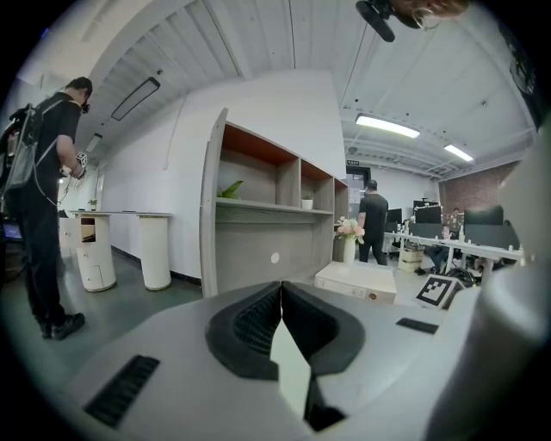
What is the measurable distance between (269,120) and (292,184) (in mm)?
989

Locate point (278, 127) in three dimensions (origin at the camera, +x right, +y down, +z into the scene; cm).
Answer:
(0.9, -85.2, 105.5)

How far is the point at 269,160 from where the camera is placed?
529mm

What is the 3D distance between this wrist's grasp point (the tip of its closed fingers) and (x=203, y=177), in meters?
0.40

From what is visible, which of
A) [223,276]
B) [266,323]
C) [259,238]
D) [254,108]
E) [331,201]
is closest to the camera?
[266,323]

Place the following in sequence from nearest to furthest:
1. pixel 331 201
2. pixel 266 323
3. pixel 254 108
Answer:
pixel 266 323 < pixel 331 201 < pixel 254 108

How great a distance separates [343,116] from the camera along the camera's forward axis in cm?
168.0

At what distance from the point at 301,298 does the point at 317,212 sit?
53.7cm

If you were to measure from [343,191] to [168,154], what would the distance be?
198.2 centimetres

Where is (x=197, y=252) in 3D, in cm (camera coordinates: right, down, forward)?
(-78.6, 33.3, 114.0)

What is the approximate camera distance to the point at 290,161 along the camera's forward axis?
52.1 centimetres

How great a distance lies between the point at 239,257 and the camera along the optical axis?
47.3cm

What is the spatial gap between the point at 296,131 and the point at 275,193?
823 millimetres

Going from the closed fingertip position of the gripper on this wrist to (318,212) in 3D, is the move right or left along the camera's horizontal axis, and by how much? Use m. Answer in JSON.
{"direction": "right", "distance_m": 0.186}

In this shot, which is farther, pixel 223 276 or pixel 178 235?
pixel 178 235

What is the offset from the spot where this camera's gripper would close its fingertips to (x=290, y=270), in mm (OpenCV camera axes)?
(62, 221, 558)

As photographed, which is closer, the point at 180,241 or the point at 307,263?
the point at 307,263

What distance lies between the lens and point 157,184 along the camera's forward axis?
4.135 feet

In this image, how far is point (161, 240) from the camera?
39.76 inches

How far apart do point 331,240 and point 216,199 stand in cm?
63.0

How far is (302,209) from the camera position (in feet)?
1.65

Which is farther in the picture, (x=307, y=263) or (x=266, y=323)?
(x=307, y=263)

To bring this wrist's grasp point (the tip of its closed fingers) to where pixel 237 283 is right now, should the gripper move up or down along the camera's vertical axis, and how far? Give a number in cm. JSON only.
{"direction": "down", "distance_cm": 20.0}

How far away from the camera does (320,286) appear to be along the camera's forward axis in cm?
50.5

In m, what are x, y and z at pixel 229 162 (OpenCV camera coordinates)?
(-0.176, -0.208, 0.437)

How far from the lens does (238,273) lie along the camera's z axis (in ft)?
1.54

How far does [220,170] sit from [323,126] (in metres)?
1.09
